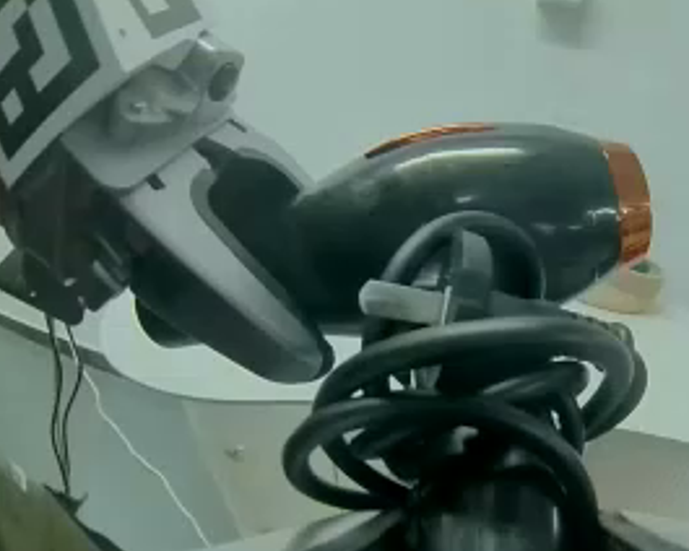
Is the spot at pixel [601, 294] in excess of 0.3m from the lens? yes
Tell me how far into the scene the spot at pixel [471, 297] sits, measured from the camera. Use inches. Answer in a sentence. From the lens, the spot at pixel [471, 297] is about 3.8in away.
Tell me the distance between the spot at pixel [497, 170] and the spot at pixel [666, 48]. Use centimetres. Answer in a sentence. The distance from the spot at pixel [497, 170] to the spot at pixel [666, 48] is 84.2cm.
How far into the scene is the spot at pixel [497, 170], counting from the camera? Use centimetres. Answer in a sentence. Seen from the camera, the spot at pixel [497, 170] lies at a depth of 12.9cm.
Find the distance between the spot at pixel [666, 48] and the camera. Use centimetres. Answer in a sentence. The distance between the lens and the spot at pixel [666, 48] is 57.1cm.
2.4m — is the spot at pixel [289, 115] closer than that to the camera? yes
